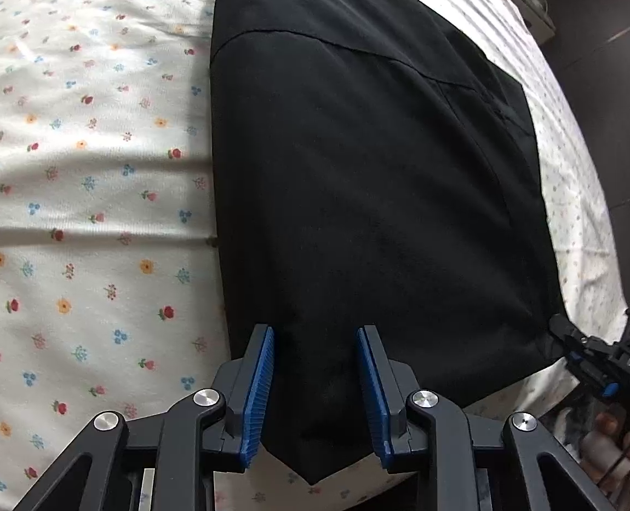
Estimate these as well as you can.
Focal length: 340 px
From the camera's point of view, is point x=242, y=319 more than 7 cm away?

Yes.

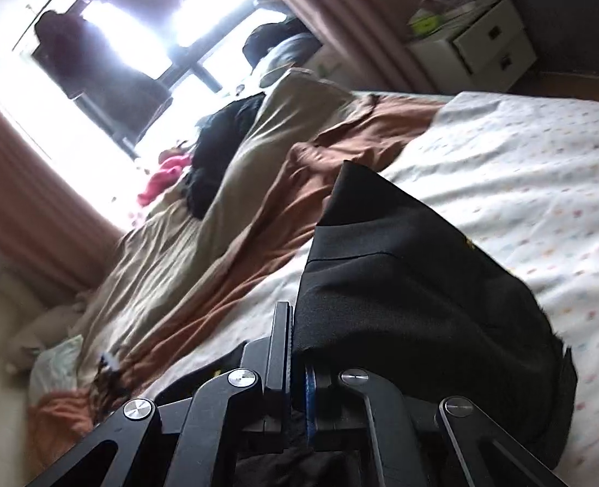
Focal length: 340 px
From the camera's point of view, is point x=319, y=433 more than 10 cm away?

No.

